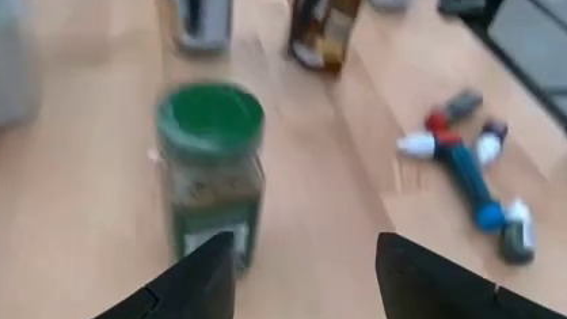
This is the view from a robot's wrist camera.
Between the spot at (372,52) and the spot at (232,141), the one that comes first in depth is the spot at (232,141).
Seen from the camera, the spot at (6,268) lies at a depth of 23.0 centimeters.
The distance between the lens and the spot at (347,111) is 36.6 centimeters.
